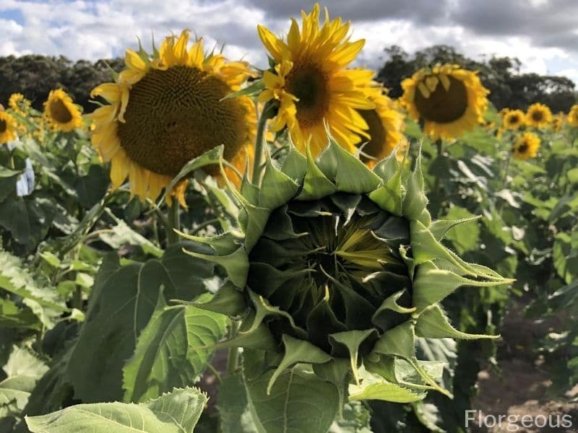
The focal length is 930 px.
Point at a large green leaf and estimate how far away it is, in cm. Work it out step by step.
Location: (128, 317)
Edges: (74, 394), (184, 244)
Size in the image = sqrt((184 - 74)^2 + (394 - 244)^2) = 186 px
Real size ≈ 21.6 cm
Depth = focal length * real size / size in the image = 930 * 21.6 / 186 = 108.0 cm
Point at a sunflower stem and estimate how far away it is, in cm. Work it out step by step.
Location: (261, 141)
Edges: (254, 184), (268, 101)
Size in the image = sqrt((268 - 254)^2 + (184 - 101)^2) = 84 px
Real size ≈ 10.3 cm
Depth = focal length * real size / size in the image = 930 * 10.3 / 84 = 114.0 cm
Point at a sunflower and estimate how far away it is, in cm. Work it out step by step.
Location: (171, 115)
Edges: (100, 156), (248, 69)
Size in the image = sqrt((248 - 100)^2 + (156 - 69)^2) = 172 px
Real size ≈ 22.4 cm
Depth = focal length * real size / size in the image = 930 * 22.4 / 172 = 121.1 cm
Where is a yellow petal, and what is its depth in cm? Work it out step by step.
Location: (272, 42)
Edges: (258, 25), (282, 55)
Size in the image = sqrt((282 - 258)^2 + (55 - 25)^2) = 38 px
Real size ≈ 4.9 cm
Depth = focal length * real size / size in the image = 930 * 4.9 / 38 = 119.9 cm
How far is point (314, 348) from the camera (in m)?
0.786
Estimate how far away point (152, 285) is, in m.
1.093
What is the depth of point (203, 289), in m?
1.083
